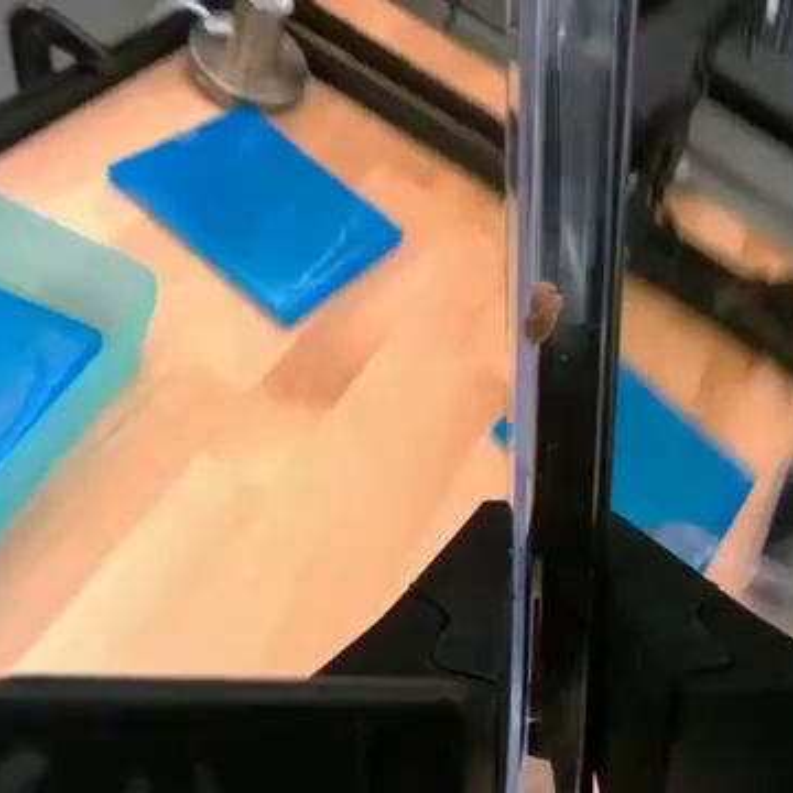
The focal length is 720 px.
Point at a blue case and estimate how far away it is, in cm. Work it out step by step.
Location: (227, 183)
Edges: (174, 137), (346, 282)
Size in the image = √((346 - 174)² + (282 - 137)²) = 225 px
Physical size ≈ 17.9 cm
Depth = focal length × physical size / size in the image = 720 × 17.9 / 225 = 57.3 cm
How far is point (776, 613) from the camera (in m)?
0.50
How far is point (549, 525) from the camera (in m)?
0.08
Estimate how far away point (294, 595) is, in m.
0.40
